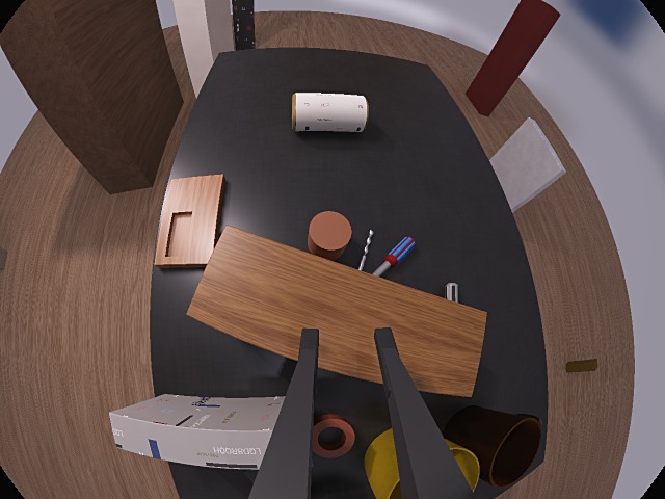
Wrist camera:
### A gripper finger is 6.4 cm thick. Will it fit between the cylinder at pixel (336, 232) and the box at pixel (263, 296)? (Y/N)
N

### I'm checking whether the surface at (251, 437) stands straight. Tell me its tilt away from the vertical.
Approximately 89°

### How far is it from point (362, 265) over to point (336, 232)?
Approximately 5.9 cm

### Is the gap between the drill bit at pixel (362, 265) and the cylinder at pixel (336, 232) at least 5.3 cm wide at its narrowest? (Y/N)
N

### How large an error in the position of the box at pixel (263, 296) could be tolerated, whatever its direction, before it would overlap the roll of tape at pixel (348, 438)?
Approximately 6.2 cm

